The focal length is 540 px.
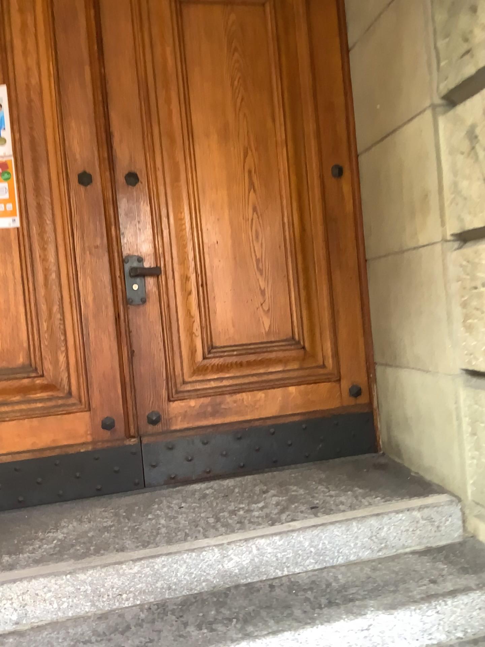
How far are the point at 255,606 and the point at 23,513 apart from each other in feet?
3.56

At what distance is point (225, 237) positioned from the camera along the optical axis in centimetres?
254

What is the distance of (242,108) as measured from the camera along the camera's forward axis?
256 centimetres

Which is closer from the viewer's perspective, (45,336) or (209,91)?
(45,336)

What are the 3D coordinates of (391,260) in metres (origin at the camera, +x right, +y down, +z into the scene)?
(0.68, -0.25, 2.42)

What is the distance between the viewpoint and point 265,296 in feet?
8.45

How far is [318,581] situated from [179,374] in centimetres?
107

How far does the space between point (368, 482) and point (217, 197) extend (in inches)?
56.7

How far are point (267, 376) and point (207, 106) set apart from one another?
51.5 inches

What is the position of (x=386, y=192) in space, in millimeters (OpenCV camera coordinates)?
(648, -555, 2400)

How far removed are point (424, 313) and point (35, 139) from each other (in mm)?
1815

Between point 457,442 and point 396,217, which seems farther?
point 396,217

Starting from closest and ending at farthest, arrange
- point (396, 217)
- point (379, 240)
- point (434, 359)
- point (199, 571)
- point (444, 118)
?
1. point (199, 571)
2. point (444, 118)
3. point (434, 359)
4. point (396, 217)
5. point (379, 240)

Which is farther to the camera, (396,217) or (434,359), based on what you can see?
(396,217)

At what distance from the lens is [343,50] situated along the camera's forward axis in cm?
266

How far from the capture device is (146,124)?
2453mm

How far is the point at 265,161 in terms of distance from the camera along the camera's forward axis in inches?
101

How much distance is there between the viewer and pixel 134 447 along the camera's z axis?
243 centimetres

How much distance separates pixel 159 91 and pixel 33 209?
0.79 meters

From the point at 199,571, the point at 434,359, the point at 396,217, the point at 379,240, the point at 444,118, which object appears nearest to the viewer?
the point at 199,571

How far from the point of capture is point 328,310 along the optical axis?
265 centimetres

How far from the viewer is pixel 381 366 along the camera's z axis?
2604 millimetres

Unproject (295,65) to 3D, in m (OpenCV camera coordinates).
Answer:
(0.26, -1.22, 2.61)
